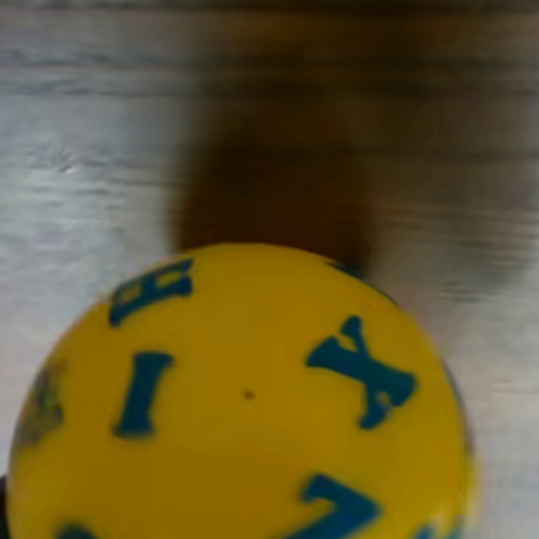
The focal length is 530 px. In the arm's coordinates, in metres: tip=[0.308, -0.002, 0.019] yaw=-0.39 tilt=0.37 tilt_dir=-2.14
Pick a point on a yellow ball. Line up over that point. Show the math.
Yellow ball: at (244, 449)
Where the gripper would land: (342, 341)
Error right in the image: about -0.009 m
Error up in the image: about 0.037 m (as if seen from straight overhead; perspective puts the point's pixel below the landing spot)
Image right, in the arm's axes = (cos(yaw), sin(yaw)) = (cos(-0.39), sin(-0.39)) = (0.925, -0.380)
Image up, in the arm's axes = (-sin(yaw), cos(yaw)) = (0.380, 0.925)
Move = error right * image right + error up * image up = -0.009 * (0.925, -0.380) + 0.037 * (0.380, 0.925) = (0.006, 0.038) m
Goal = tip + move = (0.308, -0.002) + (0.006, 0.038) = (0.314, 0.036) m
Length of the move = sqrt(0.006^2 + 0.038^2) = 0.038 m
Lined up before the move (within 0.02 m)? 0.038 >= 0.02, so no
